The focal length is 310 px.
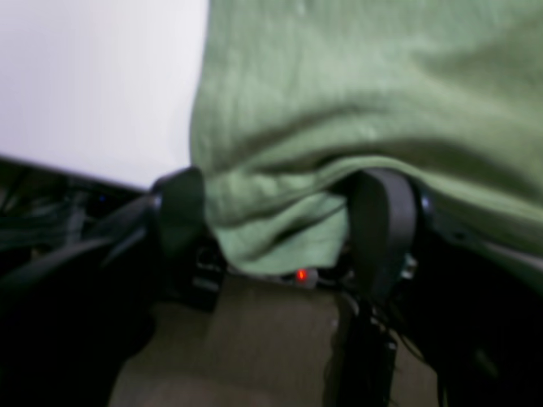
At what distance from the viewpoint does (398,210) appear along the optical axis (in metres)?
0.077

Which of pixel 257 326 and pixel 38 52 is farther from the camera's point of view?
pixel 257 326

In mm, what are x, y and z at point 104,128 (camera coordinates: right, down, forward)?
(-62, -28, 116)

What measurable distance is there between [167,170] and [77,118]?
4.0cm

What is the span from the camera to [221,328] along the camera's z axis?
0.929 m

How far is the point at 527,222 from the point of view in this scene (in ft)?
0.327

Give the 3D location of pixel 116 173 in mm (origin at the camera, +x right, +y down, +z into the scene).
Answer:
(-57, -11, 115)

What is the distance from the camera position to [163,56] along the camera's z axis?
116mm

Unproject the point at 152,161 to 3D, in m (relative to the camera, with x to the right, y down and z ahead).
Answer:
(-0.044, -0.015, 0.114)

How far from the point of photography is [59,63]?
0.388 ft

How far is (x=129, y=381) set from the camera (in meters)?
0.930

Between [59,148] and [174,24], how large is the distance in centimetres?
6.3

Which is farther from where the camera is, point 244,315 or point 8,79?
point 244,315

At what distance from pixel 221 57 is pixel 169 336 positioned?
3.221ft

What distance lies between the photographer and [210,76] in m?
0.113

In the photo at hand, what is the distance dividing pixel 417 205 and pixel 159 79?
0.099 m

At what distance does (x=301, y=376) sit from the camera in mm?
911

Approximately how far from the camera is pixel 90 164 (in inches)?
4.56

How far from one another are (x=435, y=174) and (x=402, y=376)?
3.240ft

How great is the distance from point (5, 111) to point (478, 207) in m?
0.177
